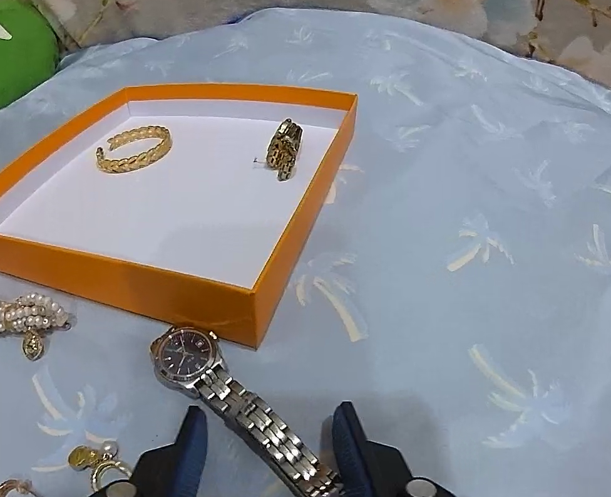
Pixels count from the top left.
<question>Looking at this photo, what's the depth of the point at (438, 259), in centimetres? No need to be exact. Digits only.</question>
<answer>19</answer>
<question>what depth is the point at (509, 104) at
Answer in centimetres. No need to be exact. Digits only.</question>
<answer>32</answer>
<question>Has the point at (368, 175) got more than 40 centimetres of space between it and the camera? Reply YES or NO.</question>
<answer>NO.</answer>
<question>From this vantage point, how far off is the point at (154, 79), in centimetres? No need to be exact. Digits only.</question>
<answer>38</answer>
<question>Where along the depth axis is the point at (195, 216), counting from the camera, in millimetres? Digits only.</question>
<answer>204</answer>
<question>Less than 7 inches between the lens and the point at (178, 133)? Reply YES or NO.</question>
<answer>NO.</answer>
